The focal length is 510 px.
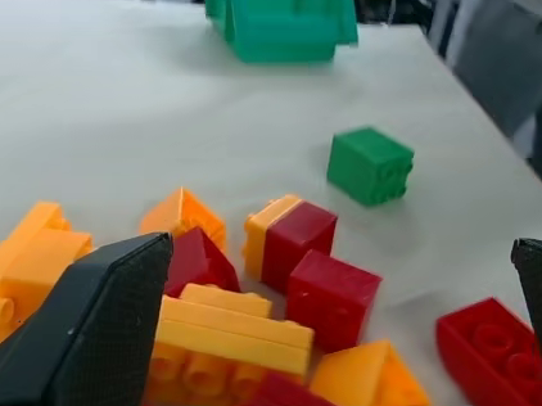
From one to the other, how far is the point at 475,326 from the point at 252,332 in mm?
82

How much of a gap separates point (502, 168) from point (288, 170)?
0.517ft

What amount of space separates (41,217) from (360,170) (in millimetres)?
164

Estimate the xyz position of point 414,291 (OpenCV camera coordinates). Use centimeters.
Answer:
(6.6, 4.0, 22.7)

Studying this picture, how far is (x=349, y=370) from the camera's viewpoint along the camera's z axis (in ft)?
0.511

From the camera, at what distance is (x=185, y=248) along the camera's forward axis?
19.5 centimetres

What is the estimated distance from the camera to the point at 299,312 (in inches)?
7.44

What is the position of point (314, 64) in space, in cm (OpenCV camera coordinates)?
(4.3, -13.5, 49.9)

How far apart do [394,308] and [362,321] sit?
1.84 inches

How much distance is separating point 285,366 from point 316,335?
40 millimetres

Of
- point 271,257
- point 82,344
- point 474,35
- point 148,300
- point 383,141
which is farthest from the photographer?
point 474,35

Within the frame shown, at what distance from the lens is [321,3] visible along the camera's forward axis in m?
0.550

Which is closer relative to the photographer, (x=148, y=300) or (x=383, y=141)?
(x=148, y=300)

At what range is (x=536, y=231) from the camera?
28.5 centimetres

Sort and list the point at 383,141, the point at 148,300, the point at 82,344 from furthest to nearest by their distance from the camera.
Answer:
the point at 383,141, the point at 148,300, the point at 82,344

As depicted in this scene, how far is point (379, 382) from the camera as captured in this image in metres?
0.150

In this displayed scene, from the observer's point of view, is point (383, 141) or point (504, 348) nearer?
point (504, 348)

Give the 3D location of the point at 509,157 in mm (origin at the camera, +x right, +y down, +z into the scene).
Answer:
(178, -34, 368)

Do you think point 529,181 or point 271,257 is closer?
point 271,257

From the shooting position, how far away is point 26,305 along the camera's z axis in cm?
16.9

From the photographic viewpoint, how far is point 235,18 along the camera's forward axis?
1.506ft

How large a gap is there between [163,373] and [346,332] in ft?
0.213

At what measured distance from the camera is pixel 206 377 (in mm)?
157
